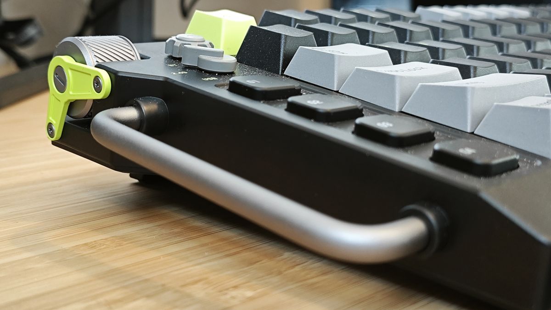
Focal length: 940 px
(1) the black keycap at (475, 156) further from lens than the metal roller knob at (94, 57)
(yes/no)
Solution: no
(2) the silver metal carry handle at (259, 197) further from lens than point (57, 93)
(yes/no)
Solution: no
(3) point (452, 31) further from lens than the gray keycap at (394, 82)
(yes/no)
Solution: yes
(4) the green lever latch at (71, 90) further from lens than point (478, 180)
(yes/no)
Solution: yes
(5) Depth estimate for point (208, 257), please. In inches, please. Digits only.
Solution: 8.9
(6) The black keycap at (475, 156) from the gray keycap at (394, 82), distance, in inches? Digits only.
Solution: 1.6
